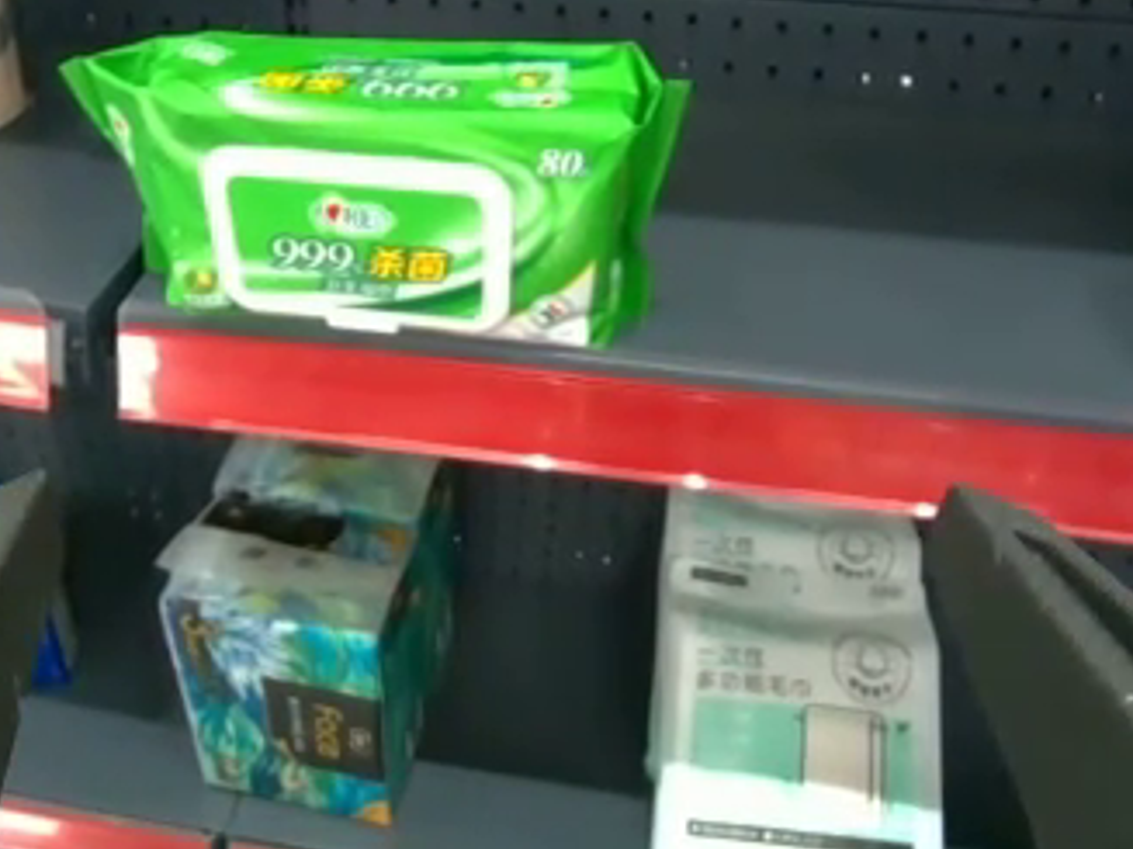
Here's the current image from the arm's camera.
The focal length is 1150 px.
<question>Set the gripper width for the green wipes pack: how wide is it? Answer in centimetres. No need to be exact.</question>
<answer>The width across the green wipes pack works out to 11 centimetres.</answer>
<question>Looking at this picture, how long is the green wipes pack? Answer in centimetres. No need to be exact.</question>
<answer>Judging from the image, the green wipes pack is about 19 centimetres long.</answer>
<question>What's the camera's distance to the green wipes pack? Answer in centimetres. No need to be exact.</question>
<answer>Along the camera's viewing axis, the green wipes pack is 40 centimetres out.</answer>
